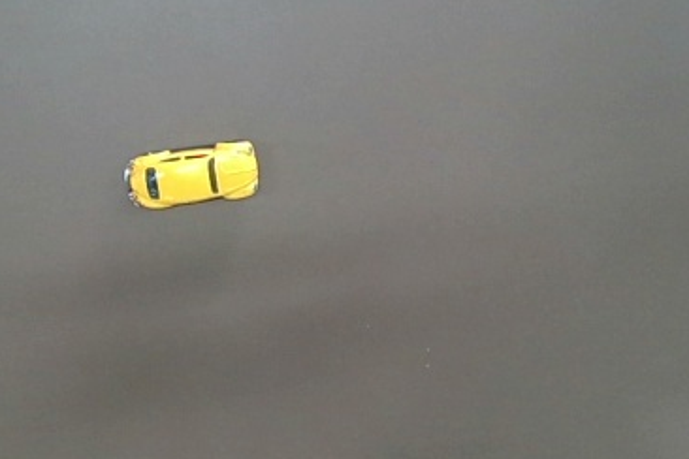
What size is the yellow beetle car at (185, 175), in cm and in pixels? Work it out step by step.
Real span ≈ 10.7 cm
Opposite edges: (129, 183), (258, 167)
Span in the image = √((258 - 129)² + (183 - 167)²) = 130 px
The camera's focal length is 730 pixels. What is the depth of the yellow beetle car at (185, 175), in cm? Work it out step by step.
Depth = focal length × real span / span in the image = 730 × 10.7 / 130 = 60.1 cm
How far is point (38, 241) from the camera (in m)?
0.629
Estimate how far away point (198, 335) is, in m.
0.651
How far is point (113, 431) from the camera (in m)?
0.662
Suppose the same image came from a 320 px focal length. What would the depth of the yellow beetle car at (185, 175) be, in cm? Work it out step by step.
Depth = focal length × real span / span in the image = 320 × 10.7 / 130 = 26.3 cm
